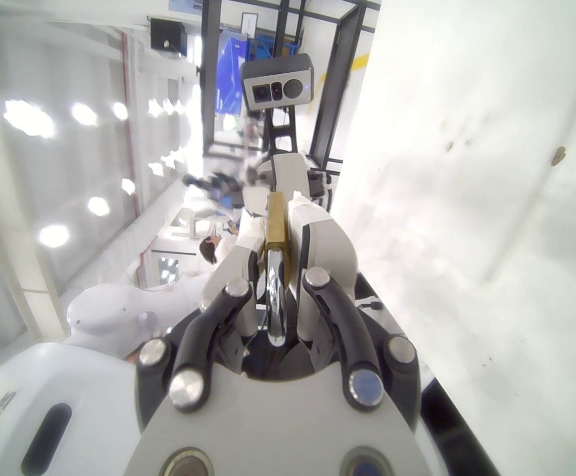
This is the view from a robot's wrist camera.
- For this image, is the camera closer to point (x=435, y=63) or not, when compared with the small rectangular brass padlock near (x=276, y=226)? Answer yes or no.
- No.
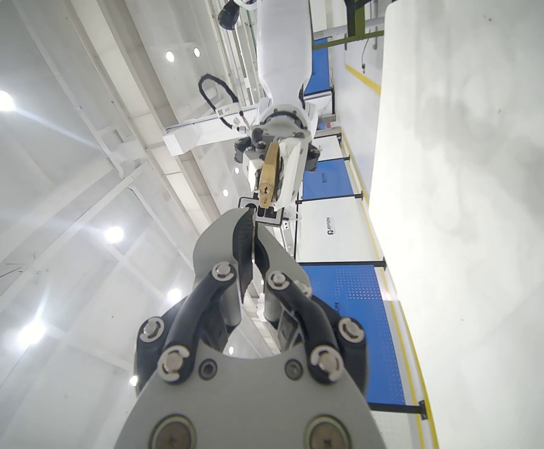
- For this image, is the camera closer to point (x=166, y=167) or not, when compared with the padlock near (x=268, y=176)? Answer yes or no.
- No.
